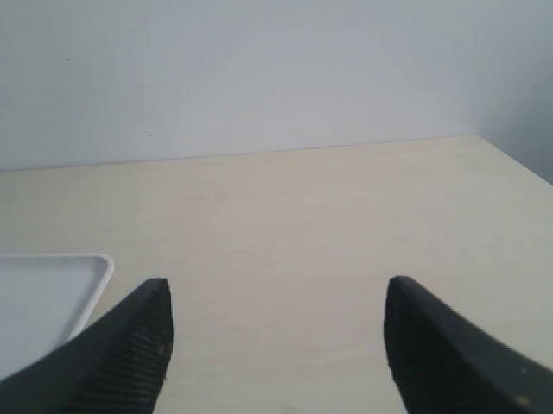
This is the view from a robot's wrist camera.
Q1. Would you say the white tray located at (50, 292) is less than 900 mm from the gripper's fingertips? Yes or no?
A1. Yes

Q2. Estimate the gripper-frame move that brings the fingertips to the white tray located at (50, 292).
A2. Left: 217 mm, down: 166 mm, forward: 259 mm

